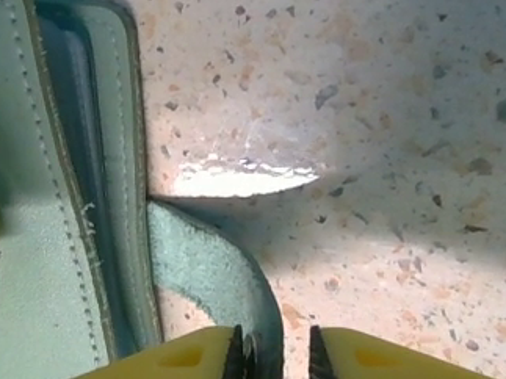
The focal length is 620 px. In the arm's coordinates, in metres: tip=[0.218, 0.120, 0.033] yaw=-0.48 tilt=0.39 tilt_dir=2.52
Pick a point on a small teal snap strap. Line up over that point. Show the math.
Small teal snap strap: at (216, 271)
Where the gripper would land: (329, 258)
Offset right in the picture ~ -0.021 m
Offset up in the picture ~ -0.004 m
Picture right, in the arm's axes = (cos(yaw), sin(yaw)) = (cos(-0.48), sin(-0.48)) = (0.887, -0.462)
Picture up, in the arm's axes = (-sin(yaw), cos(yaw)) = (0.462, 0.887)
Move = offset right * picture right + offset up * picture up = -0.021 * (0.887, -0.462) + (-0.004) * (0.462, 0.887) = (-0.020, 0.006) m
New position = tip + move = (0.218, 0.120) + (-0.020, 0.006) = (0.198, 0.126) m
Distance to move = sqrt((-0.020)**2 + 0.006**2) = 0.021 m
Lined up to begin with (within 0.02 m)? 0.021 >= 0.02, so no
